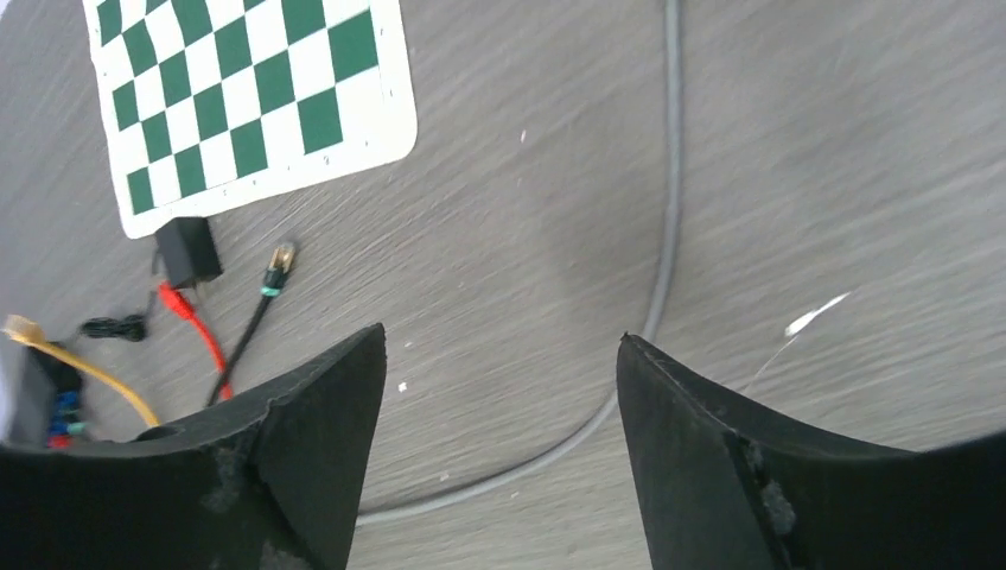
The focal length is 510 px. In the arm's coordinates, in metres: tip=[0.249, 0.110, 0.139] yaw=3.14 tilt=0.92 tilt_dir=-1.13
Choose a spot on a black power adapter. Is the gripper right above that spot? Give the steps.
Black power adapter: at (186, 248)
Going straight down, the gripper lands at: (622, 302)
Gap right in the picture ~ -0.325 m
Gap up in the picture ~ 0.026 m
Picture right, in the arm's axes = (cos(yaw), sin(yaw)) = (cos(3.14), sin(3.14)) = (-1.000, 0.002)
Picture up, in the arm's axes = (-sin(yaw), cos(yaw)) = (-0.002, -1.000)
Move = gap right * picture right + gap up * picture up = -0.325 * (-1.000, 0.002) + 0.026 * (-0.002, -1.000) = (0.325, -0.027) m
Target = tip + move = (0.249, 0.110) + (0.325, -0.027) = (0.574, 0.083) m
Distance to move = sqrt(0.325**2 + (-0.027)**2) = 0.326 m
Lined up (within 0.02 m)? 0.326 >= 0.02, so no
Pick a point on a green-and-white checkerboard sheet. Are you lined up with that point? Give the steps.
Green-and-white checkerboard sheet: at (256, 88)
Going straight down, the gripper lands at: (622, 302)
Gap right in the picture ~ -0.264 m
Gap up in the picture ~ 0.142 m
Picture right, in the arm's axes = (cos(yaw), sin(yaw)) = (cos(3.14), sin(3.14)) = (-1.000, 0.002)
Picture up, in the arm's axes = (-sin(yaw), cos(yaw)) = (-0.002, -1.000)
Move = gap right * picture right + gap up * picture up = -0.264 * (-1.000, 0.002) + 0.142 * (-0.002, -1.000) = (0.264, -0.143) m
Target = tip + move = (0.249, 0.110) + (0.264, -0.143) = (0.513, -0.033) m
Distance to move = sqrt(0.264**2 + (-0.143)**2) = 0.300 m
Lined up (within 0.02 m)? 0.300 >= 0.02, so no
